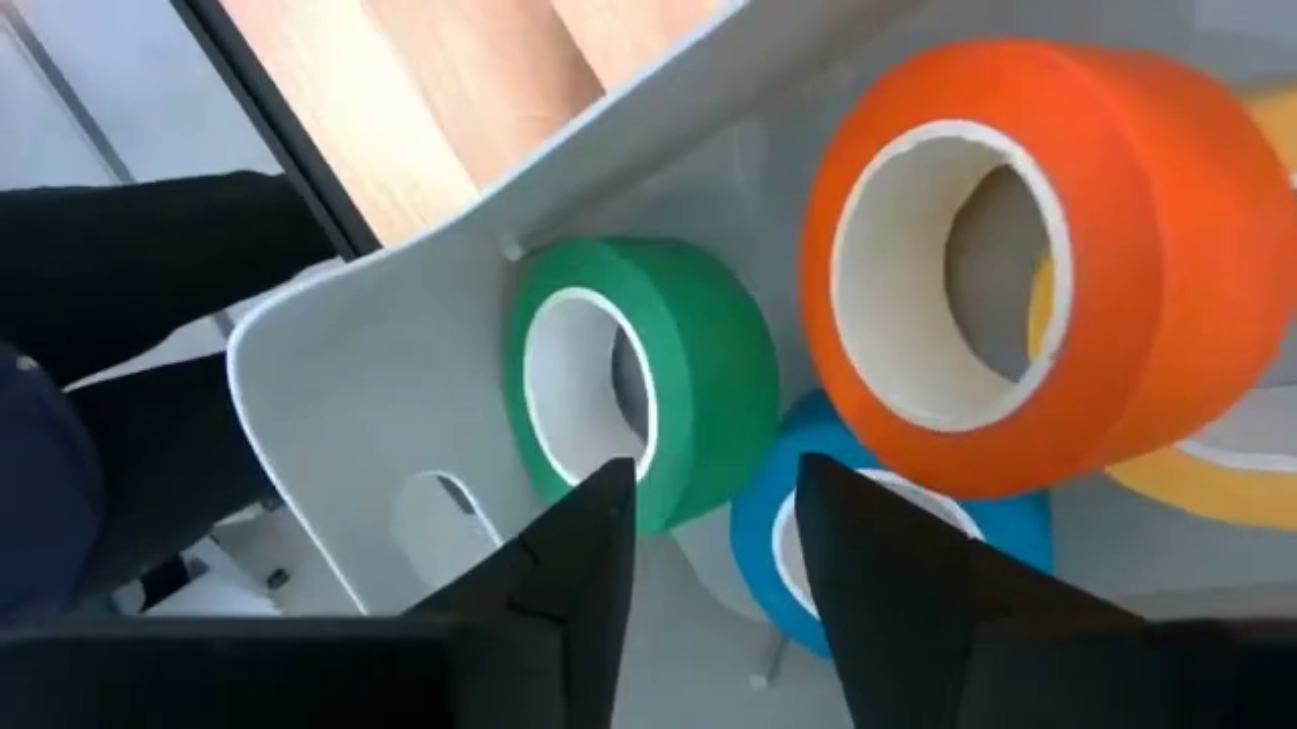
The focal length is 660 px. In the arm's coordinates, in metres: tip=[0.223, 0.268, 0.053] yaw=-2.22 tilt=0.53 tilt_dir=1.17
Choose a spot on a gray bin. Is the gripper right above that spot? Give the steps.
Gray bin: pixel (386, 347)
Spot straight below the gripper: (808, 363)
Offset right in the image: about -0.068 m
Offset up in the image: about 0.011 m
Image right, in the arm's axes = (cos(yaw), sin(yaw)) = (cos(-2.22), sin(-2.22)) = (-0.605, -0.797)
Image up, in the arm's axes = (-sin(yaw), cos(yaw)) = (0.797, -0.605)
Move = offset right * image right + offset up * image up = -0.068 * (-0.605, -0.797) + 0.011 * (0.797, -0.605) = (0.050, 0.048) m
Target = tip + move = (0.223, 0.268) + (0.050, 0.048) = (0.273, 0.316) m
Length of the move = sqrt(0.050^2 + 0.048^2) = 0.069 m
Lined up (within 0.02 m)? 0.069 >= 0.02, so no
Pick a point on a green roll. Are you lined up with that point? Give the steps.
Green roll: pixel (690, 365)
Spot straight below the gripper: (808, 363)
Offset right in the image: about -0.014 m
Offset up in the image: about 0.010 m
Image right, in the arm's axes = (cos(yaw), sin(yaw)) = (cos(-2.22), sin(-2.22)) = (-0.605, -0.797)
Image up, in the arm's axes = (-sin(yaw), cos(yaw)) = (0.797, -0.605)
Move = offset right * image right + offset up * image up = -0.014 * (-0.605, -0.797) + 0.010 * (0.797, -0.605) = (0.016, 0.005) m
Target = tip + move = (0.223, 0.268) + (0.016, 0.005) = (0.239, 0.273) m
Length of the move = sqrt(0.016^2 + 0.005^2) = 0.017 m
Lined up (within 0.02 m)? 0.017 < 0.02, so yes
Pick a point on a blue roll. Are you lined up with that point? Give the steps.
Blue roll: pixel (767, 505)
Spot straight below the gripper: (808, 363)
Offset right in the image: about 0.000 m
Offset up in the image: about -0.025 m
Image right, in the arm's axes = (cos(yaw), sin(yaw)) = (cos(-2.22), sin(-2.22)) = (-0.605, -0.797)
Image up, in the arm's axes = (-sin(yaw), cos(yaw)) = (0.797, -0.605)
Move = offset right * image right + offset up * image up = 0.000 * (-0.605, -0.797) + (-0.025) * (0.797, -0.605) = (-0.020, 0.015) m
Target = tip + move = (0.223, 0.268) + (-0.020, 0.015) = (0.203, 0.283) m
Length of the move = sqrt((-0.020)^2 + 0.015^2) = 0.025 m
Lined up (within 0.02 m)? 0.025 >= 0.02, so no
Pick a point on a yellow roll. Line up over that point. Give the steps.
Yellow roll: pixel (1216, 470)
Spot straight below the gripper: (808, 363)
Offset right in the image: about 0.071 m
Offset up in the image: about 0.005 m (as if seen from straight overhead; perspective puts the point's pixel below the landing spot)
Image right, in the arm's axes = (cos(yaw), sin(yaw)) = (cos(-2.22), sin(-2.22)) = (-0.605, -0.797)
Image up, in the arm's axes = (-sin(yaw), cos(yaw)) = (0.797, -0.605)
Move = offset right * image right + offset up * image up = 0.071 * (-0.605, -0.797) + 0.005 * (0.797, -0.605) = (-0.039, -0.060) m
Target = tip + move = (0.223, 0.268) + (-0.039, -0.060) = (0.184, 0.208) m
Length of the move = sqrt((-0.039)^2 + (-0.060)^2) = 0.072 m
Lined up before the move (within 0.02 m)? 0.072 >= 0.02, so no
